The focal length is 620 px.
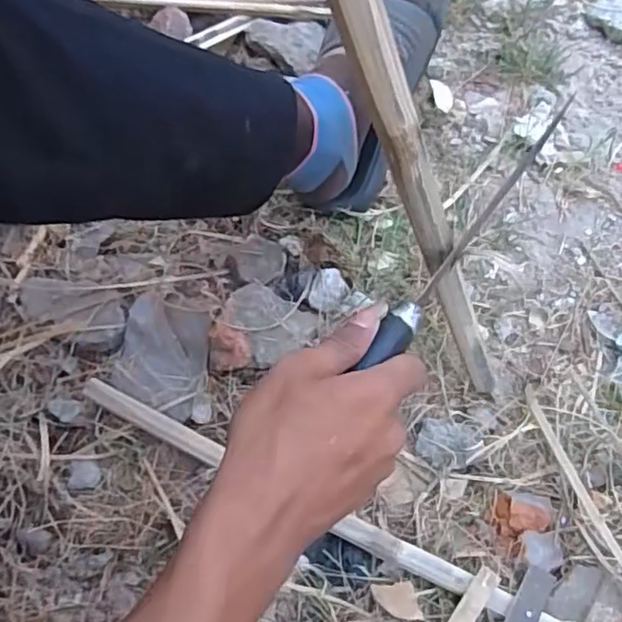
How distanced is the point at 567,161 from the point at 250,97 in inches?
14.49

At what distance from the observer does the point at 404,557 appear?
0.436 metres

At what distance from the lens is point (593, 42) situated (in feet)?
2.479

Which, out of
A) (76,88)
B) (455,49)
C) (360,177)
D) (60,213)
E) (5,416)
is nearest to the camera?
(76,88)

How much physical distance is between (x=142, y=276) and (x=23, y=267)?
0.356 ft

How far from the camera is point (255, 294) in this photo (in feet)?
1.840

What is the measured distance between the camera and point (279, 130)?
501 millimetres

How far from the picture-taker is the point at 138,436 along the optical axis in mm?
530

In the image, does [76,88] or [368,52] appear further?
[76,88]

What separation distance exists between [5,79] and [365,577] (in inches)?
14.72

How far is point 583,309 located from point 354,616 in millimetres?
348

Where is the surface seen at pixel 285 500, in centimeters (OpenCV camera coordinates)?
(-1.1, 8.5, 27.6)

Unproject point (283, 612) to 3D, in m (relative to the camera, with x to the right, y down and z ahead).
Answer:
(-0.019, 0.221, 0.445)

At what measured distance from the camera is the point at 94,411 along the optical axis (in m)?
0.544

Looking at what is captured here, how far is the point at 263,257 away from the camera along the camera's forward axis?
59.7 centimetres

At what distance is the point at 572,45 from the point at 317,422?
674 mm

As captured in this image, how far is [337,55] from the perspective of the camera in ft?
1.837

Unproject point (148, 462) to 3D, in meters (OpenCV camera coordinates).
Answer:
(-0.130, 0.125, 0.521)

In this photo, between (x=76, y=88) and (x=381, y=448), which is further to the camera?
(x=76, y=88)

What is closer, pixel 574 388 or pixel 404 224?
pixel 574 388

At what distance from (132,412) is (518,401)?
0.324 metres

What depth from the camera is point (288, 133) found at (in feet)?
1.677

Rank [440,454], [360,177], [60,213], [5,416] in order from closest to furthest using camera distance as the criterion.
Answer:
[60,213], [440,454], [5,416], [360,177]
